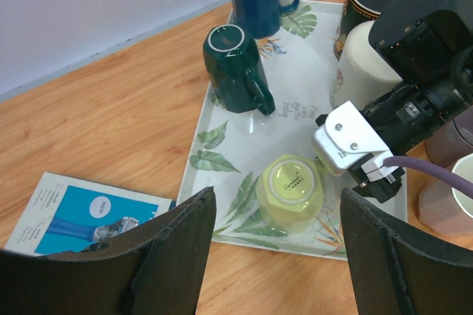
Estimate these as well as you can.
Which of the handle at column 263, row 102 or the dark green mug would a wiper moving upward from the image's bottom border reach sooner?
the handle
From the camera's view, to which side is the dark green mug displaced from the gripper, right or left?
left
